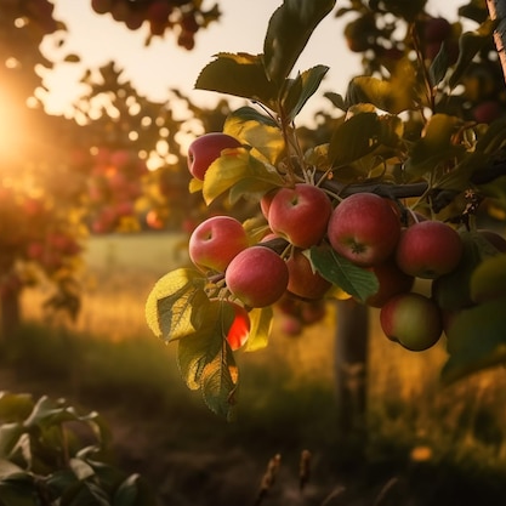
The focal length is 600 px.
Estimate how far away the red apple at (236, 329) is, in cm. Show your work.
Endpoints: (237, 304), (234, 350)
Real size ~ 6.6 cm
Apparent size = sqrt((237 - 234)**2 + (350 - 304)**2) = 46 px
Distance from the camera = focal length * real size / apparent size = 600 * 6.6 / 46 = 86.1 cm
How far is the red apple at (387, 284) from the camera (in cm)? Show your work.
Endpoints: (366, 304), (413, 277)
Real size ~ 6.8 cm
Apparent size = sqrt((413 - 366)**2 + (304 - 277)**2) = 54 px
Distance from the camera = focal length * real size / apparent size = 600 * 6.8 / 54 = 75.6 cm
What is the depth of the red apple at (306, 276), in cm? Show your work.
Endpoints: (288, 259), (321, 298)
Real size ~ 6.7 cm
Apparent size = sqrt((321 - 288)**2 + (298 - 259)**2) = 51 px
Distance from the camera = focal length * real size / apparent size = 600 * 6.7 / 51 = 78.8 cm
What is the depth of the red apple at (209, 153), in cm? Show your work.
Endpoints: (190, 173), (232, 136)
Real size ~ 7.9 cm
Apparent size = sqrt((232 - 190)**2 + (173 - 136)**2) = 56 px
Distance from the camera = focal length * real size / apparent size = 600 * 7.9 / 56 = 84.6 cm
